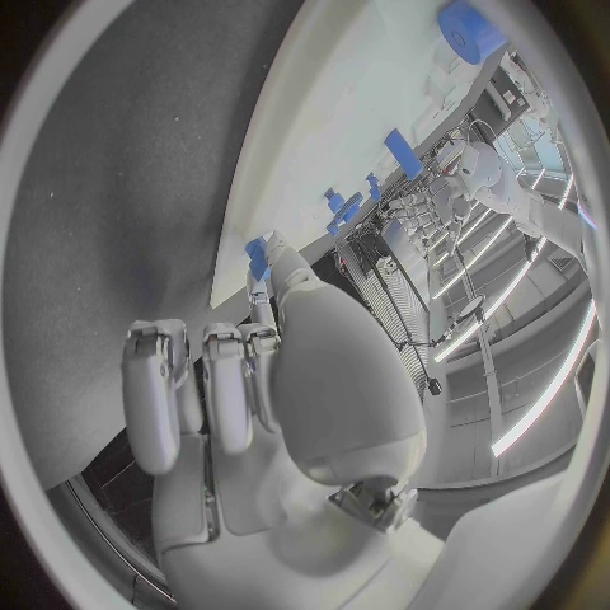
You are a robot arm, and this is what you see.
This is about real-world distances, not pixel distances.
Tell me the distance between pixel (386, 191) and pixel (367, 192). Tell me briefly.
About 32.1 cm.
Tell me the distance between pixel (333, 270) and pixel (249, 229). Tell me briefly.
About 98.8 cm.
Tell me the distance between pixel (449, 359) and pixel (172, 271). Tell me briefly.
About 395.5 cm.
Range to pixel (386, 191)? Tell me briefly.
Around 53.8 cm.
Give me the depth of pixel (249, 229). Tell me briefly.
About 9.1 cm.
